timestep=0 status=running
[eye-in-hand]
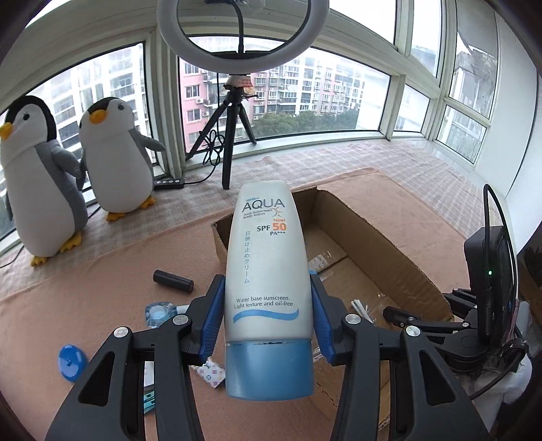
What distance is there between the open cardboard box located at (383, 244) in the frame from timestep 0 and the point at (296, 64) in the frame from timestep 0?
50.4 cm
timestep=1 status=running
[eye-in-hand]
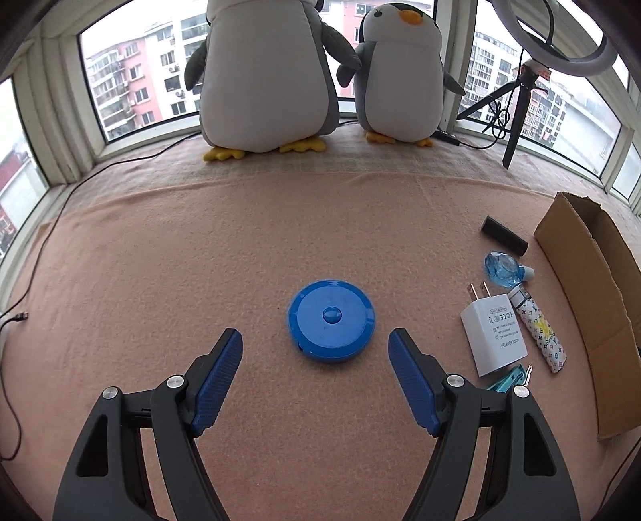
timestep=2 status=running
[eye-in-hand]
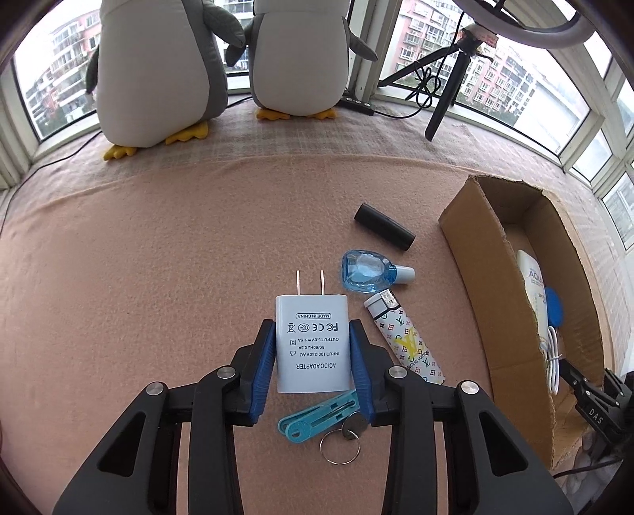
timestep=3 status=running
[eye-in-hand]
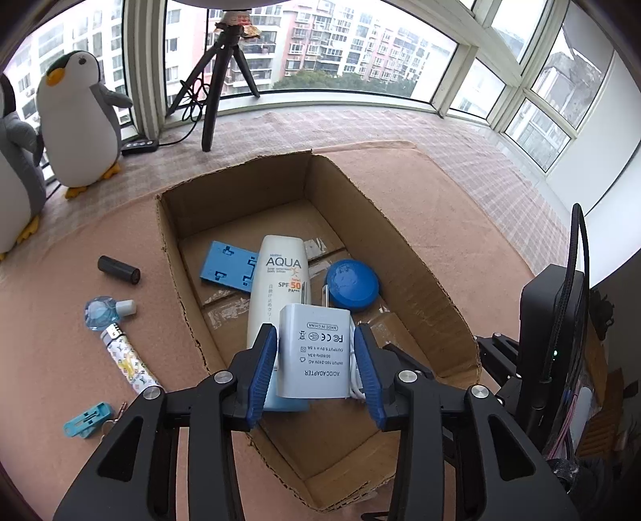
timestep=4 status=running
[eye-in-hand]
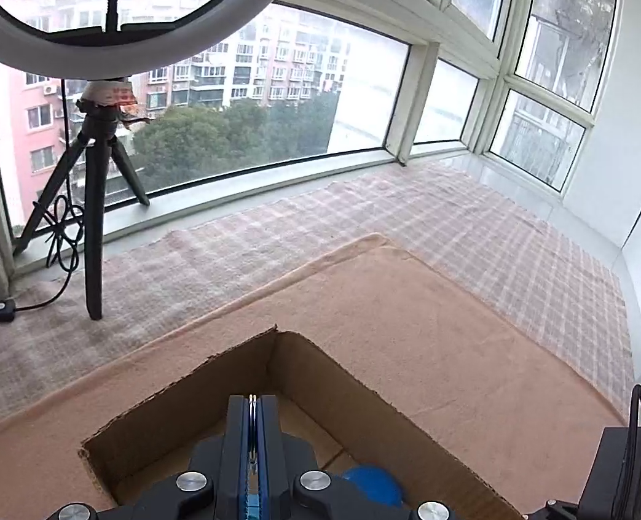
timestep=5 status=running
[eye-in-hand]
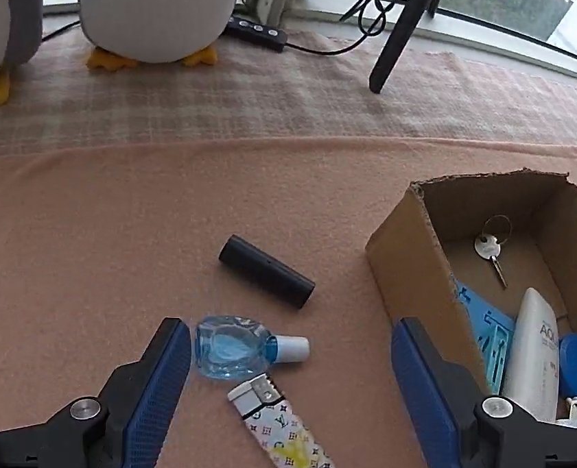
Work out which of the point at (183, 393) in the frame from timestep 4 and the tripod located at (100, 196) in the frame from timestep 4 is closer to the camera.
the point at (183, 393) in the frame from timestep 4
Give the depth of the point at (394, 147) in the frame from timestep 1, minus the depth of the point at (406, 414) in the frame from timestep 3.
22.5 cm
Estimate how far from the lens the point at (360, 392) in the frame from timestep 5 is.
20.7 cm
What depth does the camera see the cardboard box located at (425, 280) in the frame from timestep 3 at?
18.6 cm
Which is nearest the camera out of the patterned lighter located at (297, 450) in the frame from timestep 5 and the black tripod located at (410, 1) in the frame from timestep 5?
the patterned lighter
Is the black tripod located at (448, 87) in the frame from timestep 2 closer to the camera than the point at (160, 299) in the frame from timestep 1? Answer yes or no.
no
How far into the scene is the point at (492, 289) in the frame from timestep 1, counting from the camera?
15.6 cm
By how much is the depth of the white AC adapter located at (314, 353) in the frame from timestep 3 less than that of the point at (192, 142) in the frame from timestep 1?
21.3 cm
